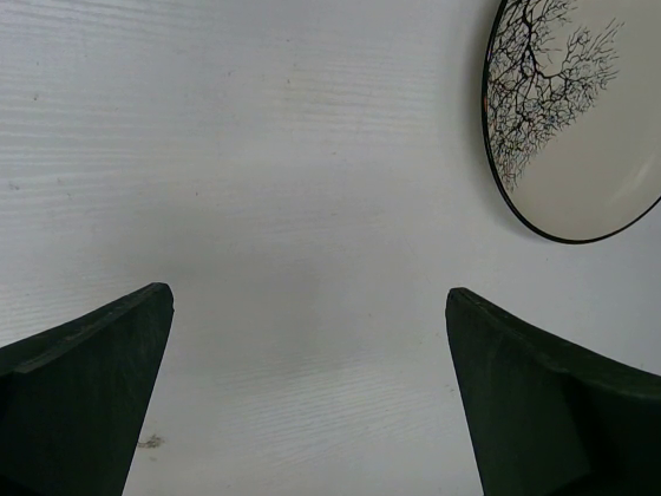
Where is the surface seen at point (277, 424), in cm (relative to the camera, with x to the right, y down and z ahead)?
(-3.4, 11.5, 30.0)

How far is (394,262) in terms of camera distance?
0.967 ft

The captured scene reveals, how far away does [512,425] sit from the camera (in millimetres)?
98

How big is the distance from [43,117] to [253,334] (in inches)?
6.06

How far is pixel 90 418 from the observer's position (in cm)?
9.9

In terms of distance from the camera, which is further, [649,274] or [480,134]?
[649,274]

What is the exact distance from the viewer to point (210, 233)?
0.798 ft

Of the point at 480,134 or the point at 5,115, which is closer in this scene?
the point at 5,115

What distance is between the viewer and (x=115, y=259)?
9.00 inches

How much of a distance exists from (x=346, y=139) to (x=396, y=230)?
0.218 ft

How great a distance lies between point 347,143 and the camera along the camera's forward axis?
10.14 inches

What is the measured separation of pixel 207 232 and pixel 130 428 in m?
0.135

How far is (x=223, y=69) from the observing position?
221 mm

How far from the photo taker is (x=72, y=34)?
19.4 cm

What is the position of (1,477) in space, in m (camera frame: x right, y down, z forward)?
(-0.052, 0.036, 0.072)

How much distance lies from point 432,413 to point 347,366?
0.309 ft

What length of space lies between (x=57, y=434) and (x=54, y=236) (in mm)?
156

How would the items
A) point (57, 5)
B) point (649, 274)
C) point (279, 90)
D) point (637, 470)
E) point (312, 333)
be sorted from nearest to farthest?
point (637, 470) < point (57, 5) < point (279, 90) < point (312, 333) < point (649, 274)

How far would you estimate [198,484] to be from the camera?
29.1 cm

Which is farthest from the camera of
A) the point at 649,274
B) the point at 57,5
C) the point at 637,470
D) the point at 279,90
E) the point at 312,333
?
the point at 649,274

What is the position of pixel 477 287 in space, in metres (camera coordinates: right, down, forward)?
(0.104, 0.028, 0.329)

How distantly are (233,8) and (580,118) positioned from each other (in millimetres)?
236

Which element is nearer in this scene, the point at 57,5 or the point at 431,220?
the point at 57,5
